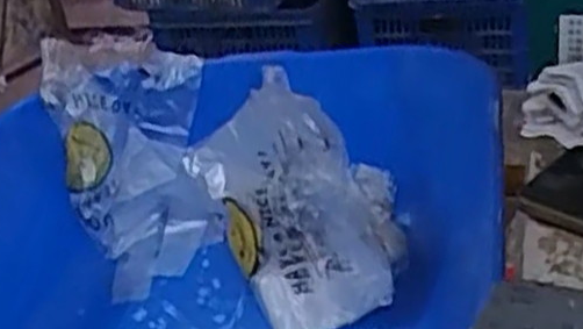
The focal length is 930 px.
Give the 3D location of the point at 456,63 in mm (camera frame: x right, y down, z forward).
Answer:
(156, -96, 872)

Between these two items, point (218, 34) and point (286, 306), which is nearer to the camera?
point (286, 306)

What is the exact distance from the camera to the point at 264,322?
86.0cm

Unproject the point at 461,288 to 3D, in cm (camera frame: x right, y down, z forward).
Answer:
(16.9, 12.3, 91.7)

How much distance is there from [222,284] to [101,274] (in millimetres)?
139

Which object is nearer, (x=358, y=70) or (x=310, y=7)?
(x=358, y=70)

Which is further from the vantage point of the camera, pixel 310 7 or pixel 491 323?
pixel 310 7

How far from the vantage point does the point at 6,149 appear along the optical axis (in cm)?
100.0

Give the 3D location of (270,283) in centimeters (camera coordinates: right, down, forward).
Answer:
(-2.0, 11.0, 86.8)

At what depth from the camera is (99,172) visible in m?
0.991

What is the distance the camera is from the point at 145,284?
972 millimetres

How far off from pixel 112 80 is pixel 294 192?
10.96 inches

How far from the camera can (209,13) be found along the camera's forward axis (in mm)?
2007

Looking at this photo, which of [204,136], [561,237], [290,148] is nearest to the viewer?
[561,237]

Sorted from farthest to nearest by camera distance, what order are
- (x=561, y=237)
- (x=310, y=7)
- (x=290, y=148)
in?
(x=310, y=7) → (x=290, y=148) → (x=561, y=237)

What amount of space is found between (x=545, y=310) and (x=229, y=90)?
0.589m

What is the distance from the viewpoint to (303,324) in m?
0.837

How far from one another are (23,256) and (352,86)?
15.37 inches

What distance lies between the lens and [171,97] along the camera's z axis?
101.0cm

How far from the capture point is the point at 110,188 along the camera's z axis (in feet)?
3.239

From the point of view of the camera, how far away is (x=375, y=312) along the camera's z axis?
820 millimetres

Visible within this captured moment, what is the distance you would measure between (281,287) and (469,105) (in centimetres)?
24.4

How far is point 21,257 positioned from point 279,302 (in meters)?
0.298
